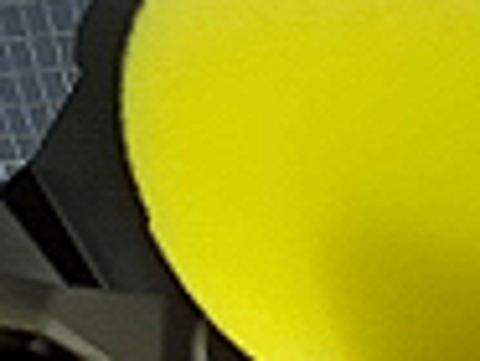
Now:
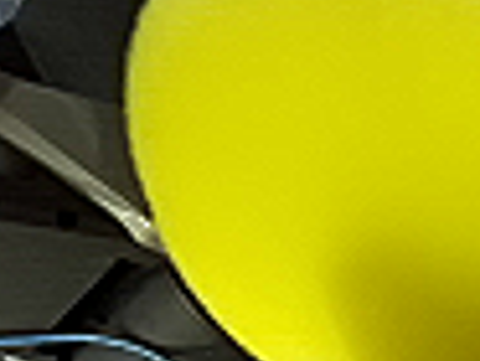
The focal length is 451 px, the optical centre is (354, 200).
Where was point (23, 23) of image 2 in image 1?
[40, 168]
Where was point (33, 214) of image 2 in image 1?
out of view
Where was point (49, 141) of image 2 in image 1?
[81, 341]
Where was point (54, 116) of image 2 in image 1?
[83, 317]
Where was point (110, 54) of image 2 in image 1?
[115, 199]
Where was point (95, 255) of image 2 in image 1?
out of view
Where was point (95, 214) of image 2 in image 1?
out of view
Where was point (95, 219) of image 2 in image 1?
out of view
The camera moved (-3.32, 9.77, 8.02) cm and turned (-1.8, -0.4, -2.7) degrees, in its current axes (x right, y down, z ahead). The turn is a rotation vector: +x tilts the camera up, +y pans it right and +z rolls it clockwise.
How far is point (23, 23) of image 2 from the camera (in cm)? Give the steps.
Match in image 1: (40, 168)
Lens distortion: small
Without the rotation = (40, 168) rotated by (1.8, 0.4, 2.7) degrees = (46, 139)
Parallax in y = 139 - 23 = 116 px
Pixels from centre = 139 - 200 = -61 px
Depth = (focal length * move down - pixels from centre * move ahead) / parallax = (451 * 9.77 - (-61) * 8.02) / 116 = (4406.27 - (-489.22)) / 116 = 4895.49 / 116 = 42.2 cm
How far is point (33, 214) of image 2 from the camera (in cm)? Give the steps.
Match in image 1: out of view, so can't triangulate
Depth: about 19.2 cm
